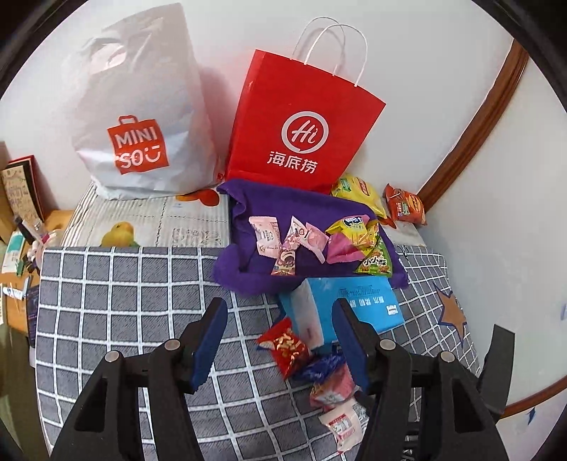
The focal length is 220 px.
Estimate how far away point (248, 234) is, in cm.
34.1
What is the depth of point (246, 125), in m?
0.310
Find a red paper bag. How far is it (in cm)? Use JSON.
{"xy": [302, 120], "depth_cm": 31.7}
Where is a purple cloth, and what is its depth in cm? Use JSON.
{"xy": [241, 269], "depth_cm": 26.9}
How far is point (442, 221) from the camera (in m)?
0.619
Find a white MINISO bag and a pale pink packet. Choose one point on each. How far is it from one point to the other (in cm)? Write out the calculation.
White MINISO bag: at (138, 120), depth ≈ 20.9 cm
Pale pink packet: at (266, 229), depth ≈ 33.9 cm
Offset in the image plane ≈ 21.9 cm
Depth offset = 33.9 - 20.9 = 13.0 cm
Distance = √(offset in the image plane² + depth offset²) = √(21.9² + 13.0²) = 25.5 cm
